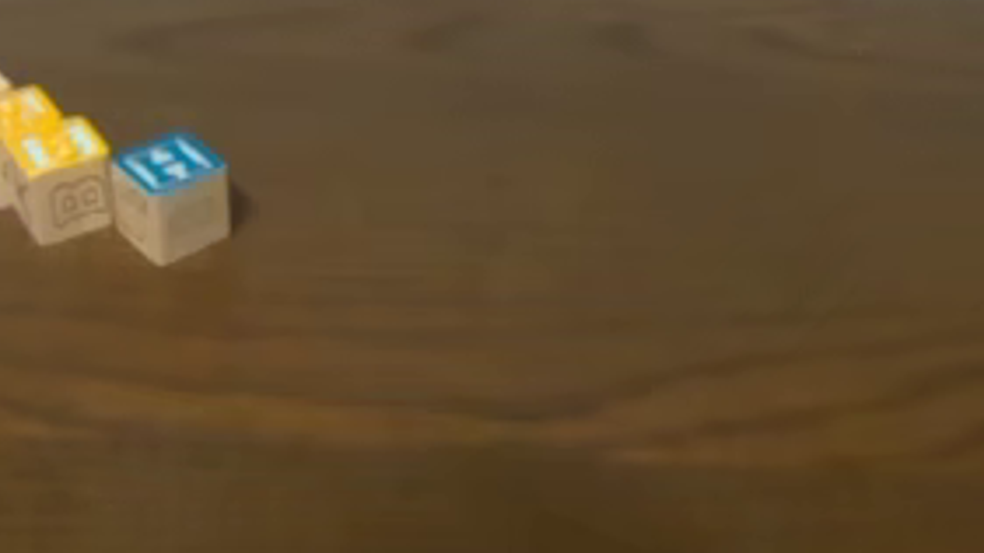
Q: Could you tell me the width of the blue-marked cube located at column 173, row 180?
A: 37 millimeters
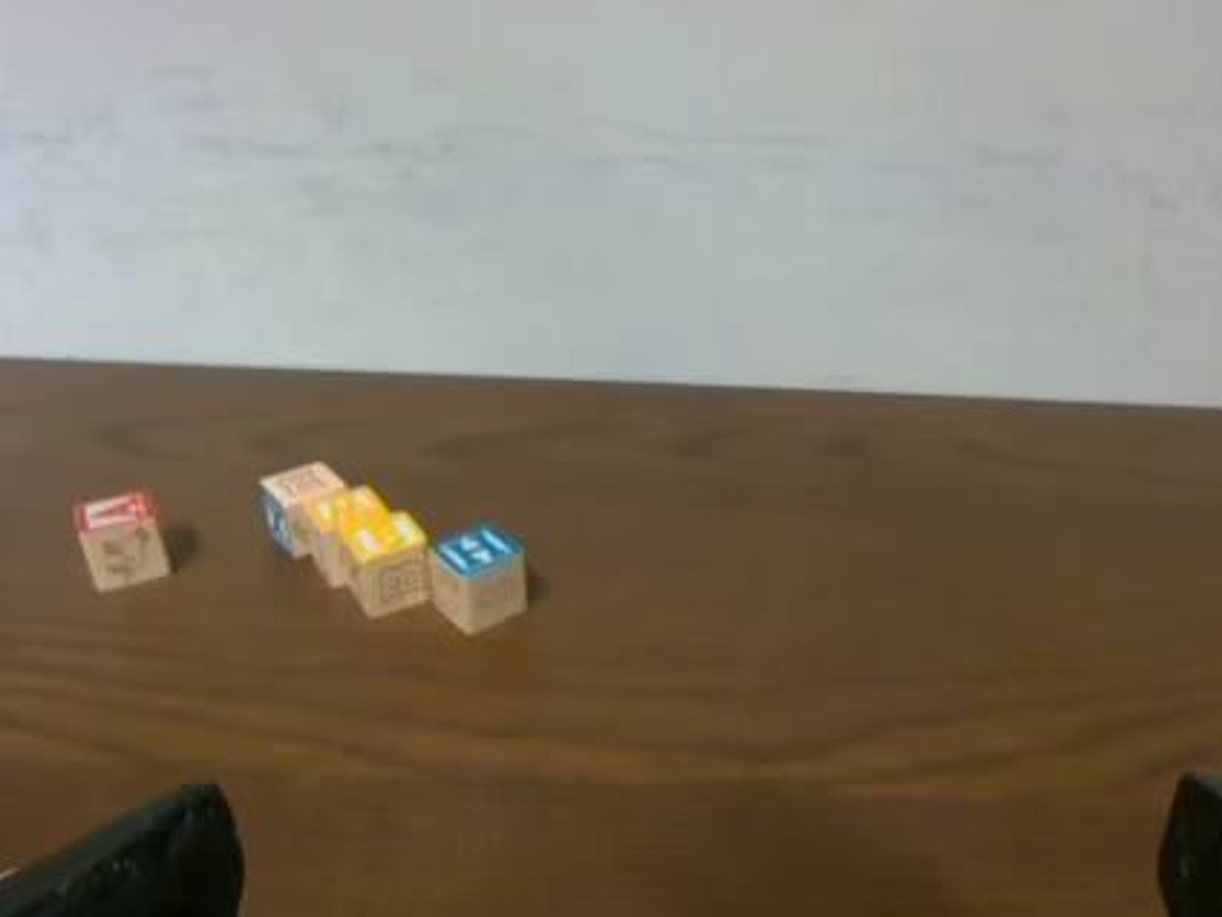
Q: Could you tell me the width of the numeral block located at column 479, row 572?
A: 40 millimeters
